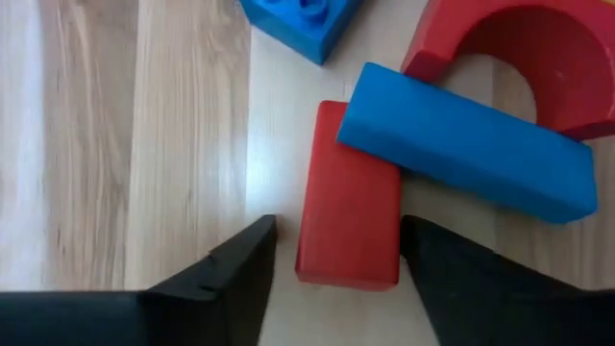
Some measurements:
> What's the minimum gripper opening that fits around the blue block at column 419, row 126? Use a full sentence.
Measured across, the blue block at column 419, row 126 comes to 22 mm.
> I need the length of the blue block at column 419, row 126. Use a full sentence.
From one end to the other, the blue block at column 419, row 126 is roughly 69 mm.
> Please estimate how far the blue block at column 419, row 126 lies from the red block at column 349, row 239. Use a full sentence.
The distance of the blue block at column 419, row 126 from the red block at column 349, row 239 is about 36 mm.
